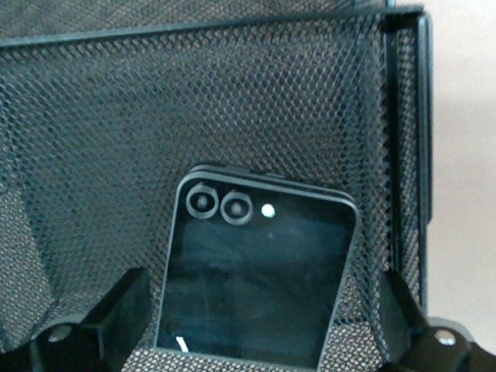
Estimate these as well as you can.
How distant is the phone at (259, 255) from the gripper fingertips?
1.5 cm.
